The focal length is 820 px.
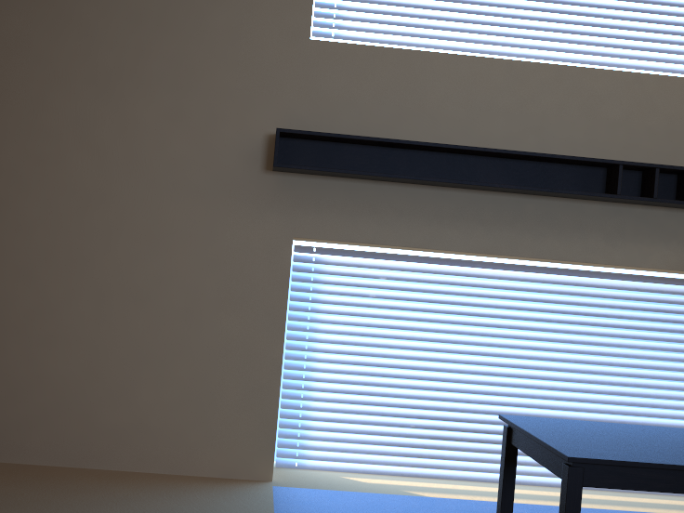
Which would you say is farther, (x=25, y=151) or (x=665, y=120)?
(x=665, y=120)

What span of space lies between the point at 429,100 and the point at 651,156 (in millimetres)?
1352

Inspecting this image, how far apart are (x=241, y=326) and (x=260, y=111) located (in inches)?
48.6

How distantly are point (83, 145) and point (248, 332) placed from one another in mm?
1407

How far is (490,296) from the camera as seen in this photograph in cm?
516

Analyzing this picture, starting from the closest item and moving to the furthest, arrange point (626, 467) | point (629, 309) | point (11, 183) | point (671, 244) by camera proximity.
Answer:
point (626, 467), point (11, 183), point (671, 244), point (629, 309)

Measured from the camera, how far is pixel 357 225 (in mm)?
4738

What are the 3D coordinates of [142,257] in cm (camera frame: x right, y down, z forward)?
(-113, 1, 461)

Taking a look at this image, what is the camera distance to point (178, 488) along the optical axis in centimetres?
434

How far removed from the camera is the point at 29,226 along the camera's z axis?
14.9 ft

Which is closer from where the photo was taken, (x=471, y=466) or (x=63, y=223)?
(x=63, y=223)

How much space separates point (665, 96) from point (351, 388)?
255cm

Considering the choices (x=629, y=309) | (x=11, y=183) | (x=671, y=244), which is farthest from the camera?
(x=629, y=309)

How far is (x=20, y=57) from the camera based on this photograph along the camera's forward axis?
15.0 feet

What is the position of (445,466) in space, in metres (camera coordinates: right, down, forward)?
(0.64, 1.30, 5.12)

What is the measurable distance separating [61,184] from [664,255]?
350 cm

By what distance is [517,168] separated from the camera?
4.80 m

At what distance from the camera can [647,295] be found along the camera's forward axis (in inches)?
208

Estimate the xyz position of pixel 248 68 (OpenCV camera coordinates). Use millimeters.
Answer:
(-534, -1073, 4689)

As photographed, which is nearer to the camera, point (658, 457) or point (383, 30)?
point (658, 457)

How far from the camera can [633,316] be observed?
5256mm

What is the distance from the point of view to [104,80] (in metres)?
4.61

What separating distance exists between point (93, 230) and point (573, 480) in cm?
287
